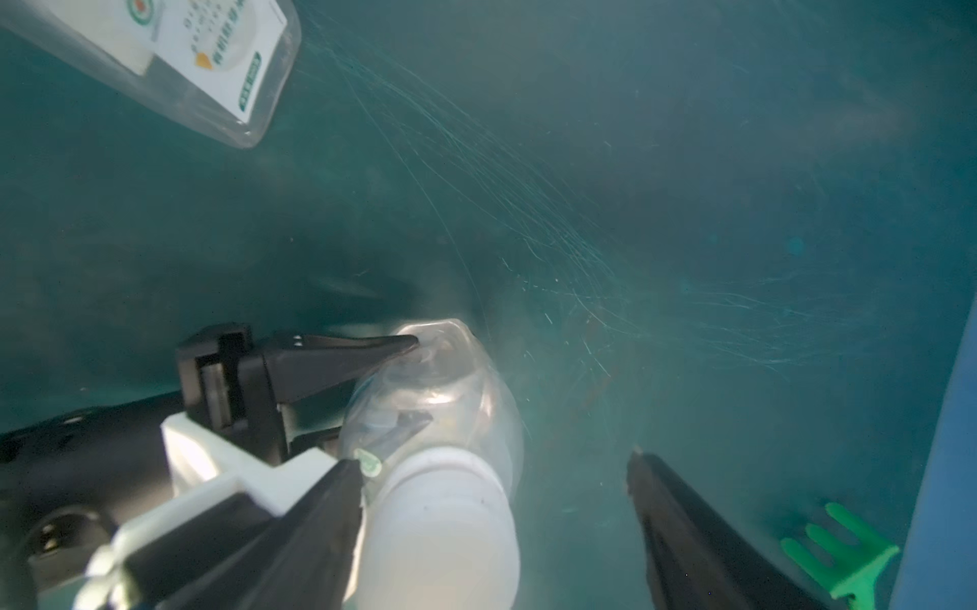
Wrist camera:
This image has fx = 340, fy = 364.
What is the distance between the camera and the bottle located at 198,58? [m]
I'd say 0.153 meters.
Estimate how far the bottle located at 198,58 sits to the left or right of the gripper tips. [m]
Close to 0.132 meters left.
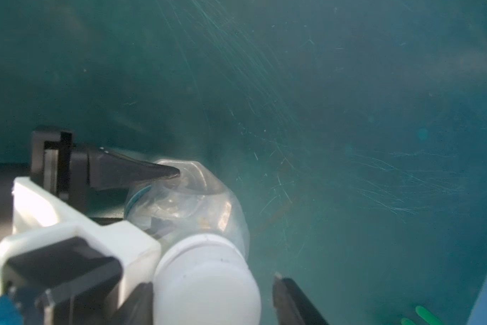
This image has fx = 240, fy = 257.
What is the distance between the camera and the bottle located at 193,276? [m]
I'd say 0.095 meters.
Estimate how far the bottle located at 193,276 sits to the left or right of the gripper tips. [m]
Close to 0.007 meters left.
